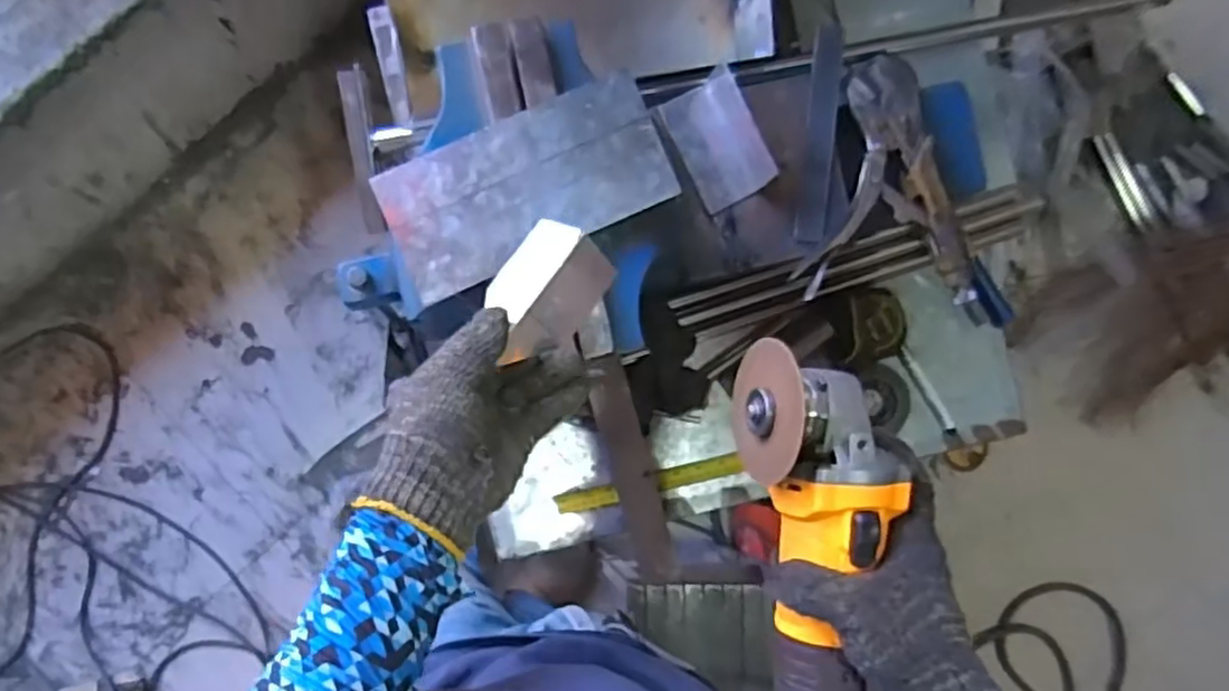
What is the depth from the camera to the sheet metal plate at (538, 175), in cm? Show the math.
Edges: (392, 245), (654, 131)
Physical size across the line of sight ~ 20.9 cm
Apparent size = sqrt((654 - 392)**2 + (245 - 131)**2) = 286 px
Focal length ~ 750 px
Depth = focal length * physical size / apparent size = 750 * 20.9 / 286 = 54.8 cm
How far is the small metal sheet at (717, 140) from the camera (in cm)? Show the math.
Edges: (691, 88), (748, 198)
Physical size across the line of sight ~ 10.2 cm
Apparent size = sqrt((748 - 691)**2 + (198 - 88)**2) = 124 px
Depth = focal length * physical size / apparent size = 750 * 10.2 / 124 = 61.7 cm
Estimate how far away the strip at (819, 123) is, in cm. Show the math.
Edges: (831, 22), (809, 249)
Physical size across the line of sight ~ 19.2 cm
Apparent size = sqrt((831 - 809)**2 + (249 - 22)**2) = 228 px
Depth = focal length * physical size / apparent size = 750 * 19.2 / 228 = 63.2 cm
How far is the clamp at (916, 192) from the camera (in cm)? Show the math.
Edges: (854, 65), (993, 317)
Physical size across the line of sight ~ 24.5 cm
Apparent size = sqrt((993 - 854)**2 + (317 - 65)**2) = 288 px
Depth = focal length * physical size / apparent size = 750 * 24.5 / 288 = 63.8 cm
